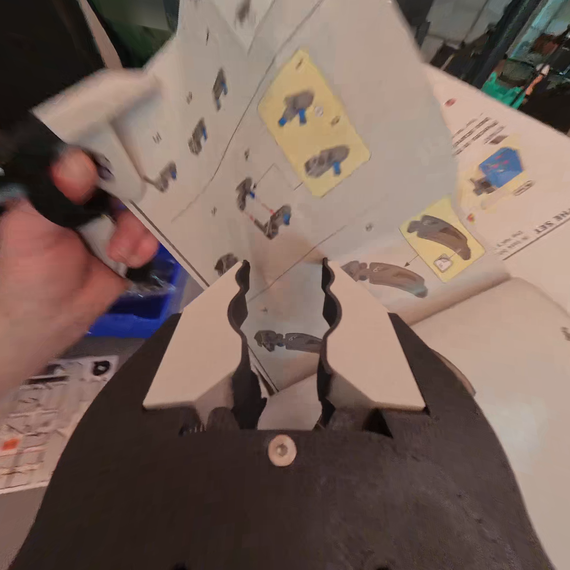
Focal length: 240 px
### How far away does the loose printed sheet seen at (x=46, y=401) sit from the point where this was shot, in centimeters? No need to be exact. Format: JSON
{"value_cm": 32}

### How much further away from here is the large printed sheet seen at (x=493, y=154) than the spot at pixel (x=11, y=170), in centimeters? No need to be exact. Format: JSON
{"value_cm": 5}

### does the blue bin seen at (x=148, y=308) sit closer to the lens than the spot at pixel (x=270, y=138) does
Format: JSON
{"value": false}

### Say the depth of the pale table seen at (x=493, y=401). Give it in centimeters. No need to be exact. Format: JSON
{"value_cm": 14}

